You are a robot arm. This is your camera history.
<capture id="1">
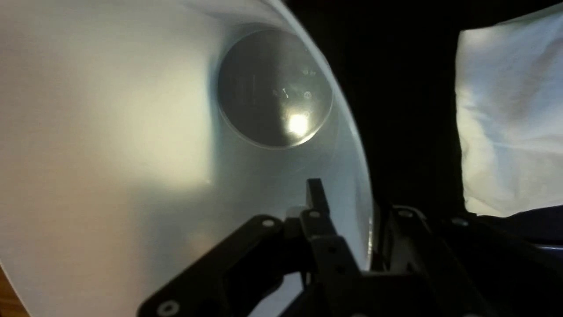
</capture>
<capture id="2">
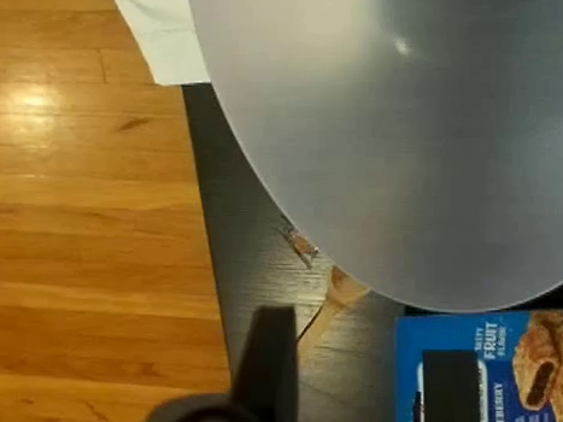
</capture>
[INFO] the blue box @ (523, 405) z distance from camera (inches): 27.4
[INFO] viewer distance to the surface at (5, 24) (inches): 62.6
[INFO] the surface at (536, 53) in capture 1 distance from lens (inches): 14.4
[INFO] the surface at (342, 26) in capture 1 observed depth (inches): 15.4
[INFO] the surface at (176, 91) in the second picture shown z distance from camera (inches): 62.0
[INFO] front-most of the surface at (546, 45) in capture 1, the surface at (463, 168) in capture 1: surface at (546, 45) in capture 1
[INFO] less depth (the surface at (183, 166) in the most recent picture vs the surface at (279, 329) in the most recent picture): surface at (279, 329) in the most recent picture
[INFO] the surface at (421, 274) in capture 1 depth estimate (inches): 3.5
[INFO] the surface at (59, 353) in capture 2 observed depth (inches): 77.8
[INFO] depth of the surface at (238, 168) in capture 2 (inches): 29.0
